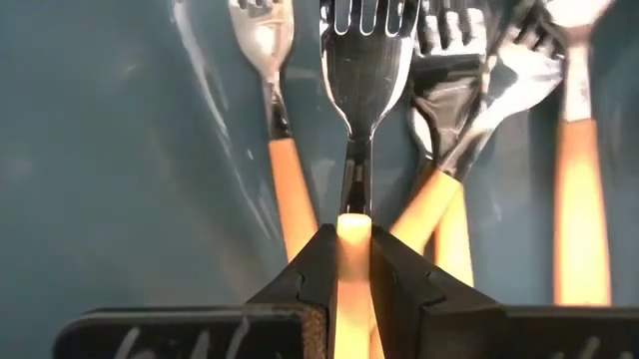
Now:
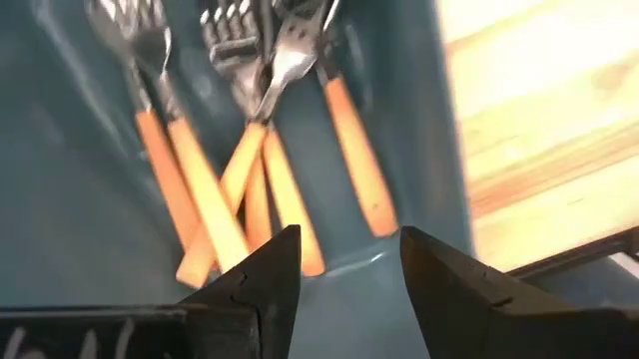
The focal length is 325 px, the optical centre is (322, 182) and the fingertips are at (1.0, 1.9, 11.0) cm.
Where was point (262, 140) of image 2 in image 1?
[449, 200]
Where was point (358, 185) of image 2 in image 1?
[563, 279]
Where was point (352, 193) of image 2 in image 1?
[548, 286]
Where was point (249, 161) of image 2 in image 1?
[428, 226]
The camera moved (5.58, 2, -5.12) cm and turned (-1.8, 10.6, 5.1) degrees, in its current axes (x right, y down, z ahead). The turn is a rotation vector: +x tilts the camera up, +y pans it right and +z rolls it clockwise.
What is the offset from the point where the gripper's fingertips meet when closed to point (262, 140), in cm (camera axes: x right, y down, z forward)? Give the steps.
Same point in image 1: (449, 200)
Lens distortion: small
Corrected for the turn = (449, 200) rotated by (1.8, -10.6, -5.1) degrees = (384, 181)
Disparity in x = 384 - 262 = 122 px
Pixels from centre = 384 - 322 = 62 px
Depth = (focal length × move right - pixels from centre × move ahead) / disparity = (325 × 5.58 - 62 × (-5.12)) / 122 = (1813.5 - (-317.44)) / 122 = 2130.94 / 122 = 17.5 cm
Right of the camera = (x - centre x) × depth / focal length = (262 - 322) × 17.5 / 325 = -3.2 cm
Down from the camera = (y - centre y) × depth / focal length = (140 - 182) × 17.5 / 325 = -2.3 cm
From the fingertips = (right, down, depth) - fingertips = (-3.2, -2.3, 17.5) - (1.0, 1.9, 11.0) = (-4.2, -4.2, 6.5) cm
Between the fingers? no
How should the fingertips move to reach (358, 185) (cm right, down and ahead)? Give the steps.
Same point in image 1: (563, 279)
Lens distortion: small
Corrected for the turn = (563, 279) rotated by (1.8, -10.6, -5.1) degrees = (485, 241)
Disparity in x = 485 - 358 = 127 px
Pixels from centre = 485 - 322 = 163 px
Depth = (focal length × move right - pixels from centre × move ahead) / disparity = (325 × 5.58 - 163 × (-5.12)) / 127 = (1813.5 - (-834.56)) / 127 = 2648.06 / 127 = 20.9 cm
Right of the camera = (x - centre x) × depth / focal length = (358 - 322) × 20.9 / 325 = 2.3 cm
Down from the camera = (y - centre y) × depth / focal length = (185 - 182) × 20.9 / 325 = 0.2 cm
From the fingertips = (right, down, depth) - fingertips = (2.3, 0.2, 20.9) - (1.0, 1.9, 11.0) = (1.3, -1.7, 9.9) cm
Between the fingers? no
